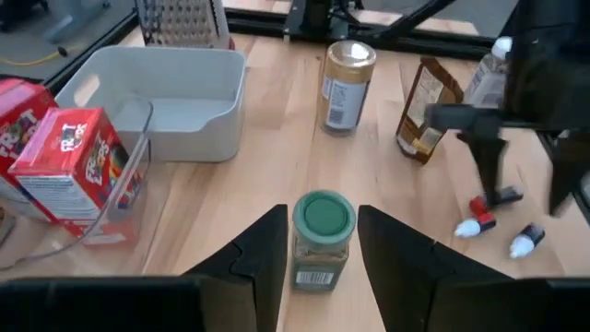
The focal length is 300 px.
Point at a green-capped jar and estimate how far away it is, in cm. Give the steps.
Position in the image: (322, 239)
Edges: (294, 241), (348, 241)
Span in pixels = 348 - 294 = 54 px
Real span: about 3.9 cm
Depth = focal length * real span / span in pixels = 300 * 3.9 / 54 = 21.7 cm
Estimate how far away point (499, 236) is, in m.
0.329
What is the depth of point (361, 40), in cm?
58.3
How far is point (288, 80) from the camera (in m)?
0.504
